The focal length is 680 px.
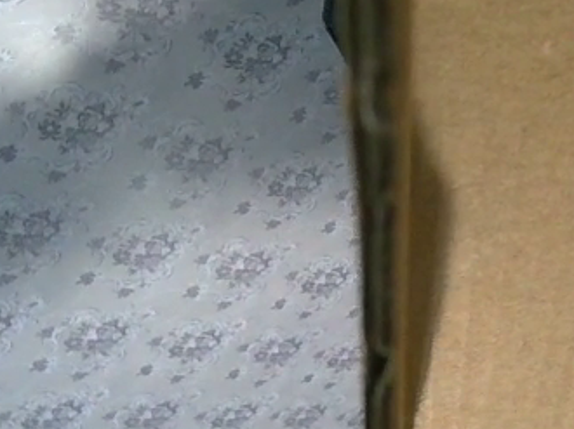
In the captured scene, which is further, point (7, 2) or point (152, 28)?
point (152, 28)

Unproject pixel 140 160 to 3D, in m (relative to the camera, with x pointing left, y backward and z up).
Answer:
(0.102, -0.503, 0.038)

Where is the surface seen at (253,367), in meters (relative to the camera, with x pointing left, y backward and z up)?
(0.032, -0.660, -0.148)

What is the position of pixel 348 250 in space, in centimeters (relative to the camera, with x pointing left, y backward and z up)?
(-5.8, -62.7, -3.4)

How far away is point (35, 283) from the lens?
0.52m

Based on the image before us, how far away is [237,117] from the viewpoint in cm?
51.3

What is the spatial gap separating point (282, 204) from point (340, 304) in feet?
0.47

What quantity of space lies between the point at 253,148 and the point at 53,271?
0.566 ft

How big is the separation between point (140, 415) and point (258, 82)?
13.00 inches

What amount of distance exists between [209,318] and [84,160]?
0.19 meters

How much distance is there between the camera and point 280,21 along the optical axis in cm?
48.6

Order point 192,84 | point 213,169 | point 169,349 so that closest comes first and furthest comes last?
point 192,84 < point 213,169 < point 169,349

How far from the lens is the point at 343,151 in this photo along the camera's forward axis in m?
0.56

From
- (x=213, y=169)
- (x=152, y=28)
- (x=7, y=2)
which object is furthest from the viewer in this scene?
(x=213, y=169)

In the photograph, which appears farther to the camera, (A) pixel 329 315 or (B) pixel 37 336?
(A) pixel 329 315

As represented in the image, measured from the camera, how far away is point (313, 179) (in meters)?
0.57

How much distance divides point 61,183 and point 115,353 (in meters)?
0.17

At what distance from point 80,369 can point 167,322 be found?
7.9cm

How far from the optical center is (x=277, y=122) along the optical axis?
528mm

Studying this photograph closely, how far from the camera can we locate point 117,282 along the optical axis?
550 mm

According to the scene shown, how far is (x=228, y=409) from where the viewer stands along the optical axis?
67.9 centimetres

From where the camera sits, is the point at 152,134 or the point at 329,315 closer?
the point at 152,134

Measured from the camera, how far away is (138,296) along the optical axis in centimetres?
56.5
